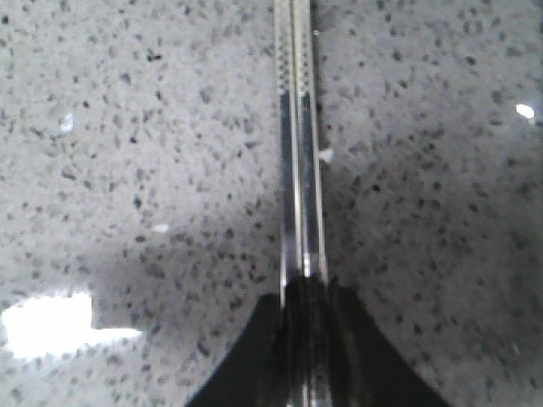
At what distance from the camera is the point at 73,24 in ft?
0.397

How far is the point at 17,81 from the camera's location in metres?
0.123

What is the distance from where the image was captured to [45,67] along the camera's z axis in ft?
0.402

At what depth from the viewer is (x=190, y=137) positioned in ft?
0.405

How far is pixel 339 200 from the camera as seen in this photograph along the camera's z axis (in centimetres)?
12.4

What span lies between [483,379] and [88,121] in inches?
4.30

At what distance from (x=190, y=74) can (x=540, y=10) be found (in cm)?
7.9

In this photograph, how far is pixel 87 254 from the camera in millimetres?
128

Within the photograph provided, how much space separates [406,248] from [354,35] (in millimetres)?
50

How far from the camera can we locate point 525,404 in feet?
0.423

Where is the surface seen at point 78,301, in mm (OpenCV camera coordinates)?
(-44, 23, 130)

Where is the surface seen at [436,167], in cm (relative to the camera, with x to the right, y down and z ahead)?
(3.8, -0.8, 12.2)

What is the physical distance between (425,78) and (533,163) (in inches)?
1.24

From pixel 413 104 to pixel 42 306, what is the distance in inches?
3.81

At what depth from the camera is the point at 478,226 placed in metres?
0.124

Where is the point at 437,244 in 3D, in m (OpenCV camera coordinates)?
(0.038, 0.009, 0.125)

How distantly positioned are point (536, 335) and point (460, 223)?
3.2 cm

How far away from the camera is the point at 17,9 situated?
121 millimetres
